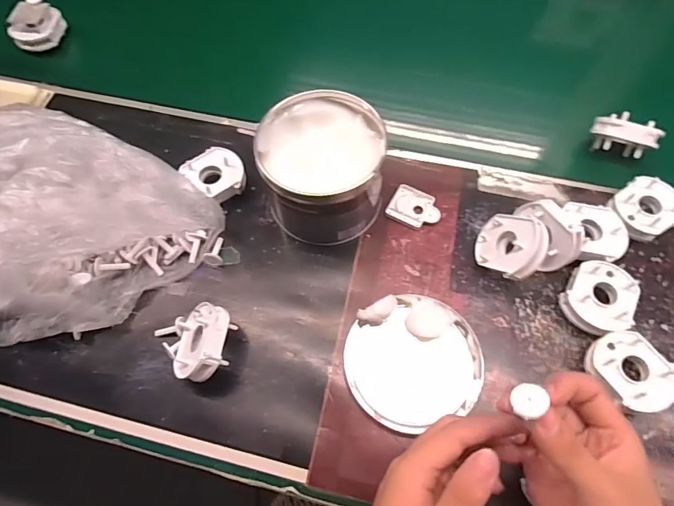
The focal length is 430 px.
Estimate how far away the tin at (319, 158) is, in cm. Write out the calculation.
Edges: (319, 90), (319, 245)
Actual size ~ 16.6 cm
Size in pixels = 245 - 90 = 155 px
Depth = focal length * actual size / size in pixels = 430 * 16.6 / 155 = 46.1 cm
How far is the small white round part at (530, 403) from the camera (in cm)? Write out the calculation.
Edges: (509, 401), (550, 401)
Actual size ~ 2.4 cm
Size in pixels = 550 - 509 = 41 px
Depth = focal length * actual size / size in pixels = 430 * 2.4 / 41 = 25.2 cm
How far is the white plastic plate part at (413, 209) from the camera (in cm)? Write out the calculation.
Edges: (391, 198), (439, 219)
Actual size ~ 6.0 cm
Size in pixels = sqrt((439 - 391)**2 + (219 - 198)**2) = 52 px
Depth = focal length * actual size / size in pixels = 430 * 6.0 / 52 = 49.6 cm
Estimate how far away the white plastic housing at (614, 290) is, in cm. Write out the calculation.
Edges: (558, 298), (639, 298)
Actual size ~ 8.0 cm
Size in pixels = 639 - 558 = 81 px
Depth = focal length * actual size / size in pixels = 430 * 8.0 / 81 = 42.5 cm
